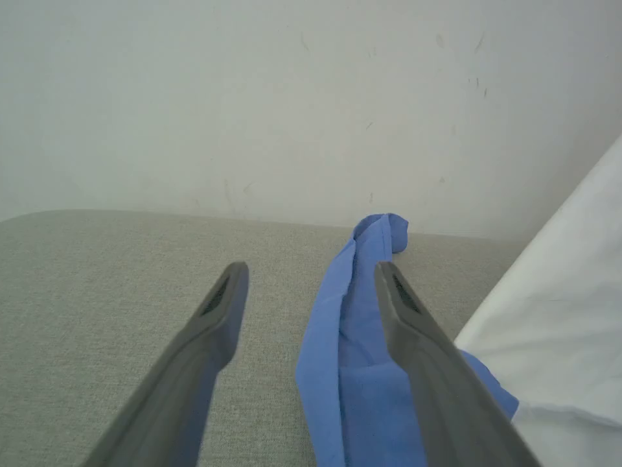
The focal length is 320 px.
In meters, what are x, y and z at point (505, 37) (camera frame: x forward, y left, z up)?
(0.459, -0.293, 0.297)

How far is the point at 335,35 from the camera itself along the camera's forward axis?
459 mm

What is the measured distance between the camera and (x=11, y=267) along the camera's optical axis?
31.5 centimetres

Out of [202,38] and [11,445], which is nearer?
[11,445]

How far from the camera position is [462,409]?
0.057 metres

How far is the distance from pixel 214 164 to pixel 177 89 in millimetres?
129

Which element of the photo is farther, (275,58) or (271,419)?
(275,58)

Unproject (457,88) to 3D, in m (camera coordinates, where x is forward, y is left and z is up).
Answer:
(0.498, -0.234, 0.232)

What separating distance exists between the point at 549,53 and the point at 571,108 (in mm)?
108

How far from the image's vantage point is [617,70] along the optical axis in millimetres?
480

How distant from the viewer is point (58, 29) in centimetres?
44.9

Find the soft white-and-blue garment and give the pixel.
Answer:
(610,291)

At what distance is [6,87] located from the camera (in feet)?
1.598

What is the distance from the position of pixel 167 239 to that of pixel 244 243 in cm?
8.8

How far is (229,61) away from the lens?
18.77 inches

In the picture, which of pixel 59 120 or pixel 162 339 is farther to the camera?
pixel 59 120

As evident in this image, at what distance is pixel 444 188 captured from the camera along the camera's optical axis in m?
0.591

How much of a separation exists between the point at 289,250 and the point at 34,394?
0.240m
